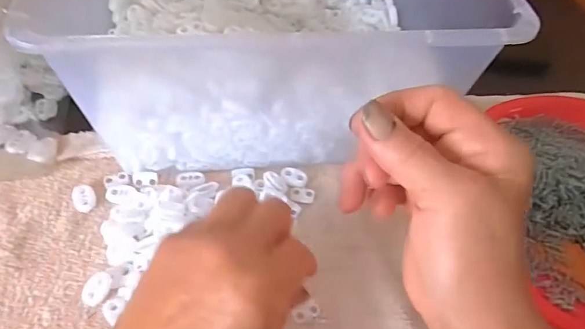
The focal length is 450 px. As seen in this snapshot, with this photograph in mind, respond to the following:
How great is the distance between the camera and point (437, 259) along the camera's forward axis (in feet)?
0.66

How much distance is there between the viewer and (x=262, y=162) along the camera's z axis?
1.181 ft

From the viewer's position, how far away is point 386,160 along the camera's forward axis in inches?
8.37

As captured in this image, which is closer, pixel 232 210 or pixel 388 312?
pixel 232 210

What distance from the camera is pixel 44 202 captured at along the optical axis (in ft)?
1.11

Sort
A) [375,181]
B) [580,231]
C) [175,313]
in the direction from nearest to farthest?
[175,313]
[375,181]
[580,231]

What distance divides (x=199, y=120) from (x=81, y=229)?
0.12m

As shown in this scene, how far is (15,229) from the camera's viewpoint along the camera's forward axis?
0.32 meters

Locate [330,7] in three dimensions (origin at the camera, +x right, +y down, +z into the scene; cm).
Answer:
(3.8, -15.9, 46.2)

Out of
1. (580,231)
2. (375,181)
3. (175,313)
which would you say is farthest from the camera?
(580,231)

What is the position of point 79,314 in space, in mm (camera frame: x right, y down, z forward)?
(-138, 97, 289)

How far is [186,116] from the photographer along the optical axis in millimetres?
306

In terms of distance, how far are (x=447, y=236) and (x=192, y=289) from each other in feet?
0.38

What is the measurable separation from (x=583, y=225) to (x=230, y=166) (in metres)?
0.28

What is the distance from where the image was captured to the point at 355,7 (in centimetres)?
45.3

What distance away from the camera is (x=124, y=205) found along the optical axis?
33.1cm

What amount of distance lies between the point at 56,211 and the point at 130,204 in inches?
2.25

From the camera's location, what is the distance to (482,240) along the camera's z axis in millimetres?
191

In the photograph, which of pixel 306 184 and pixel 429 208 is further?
pixel 306 184

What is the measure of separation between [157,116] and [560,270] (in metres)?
0.31

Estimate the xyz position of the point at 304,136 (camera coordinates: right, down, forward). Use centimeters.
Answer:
(0.9, -2.1, 33.8)

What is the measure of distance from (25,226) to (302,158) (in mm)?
210

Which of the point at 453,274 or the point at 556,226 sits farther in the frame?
the point at 556,226
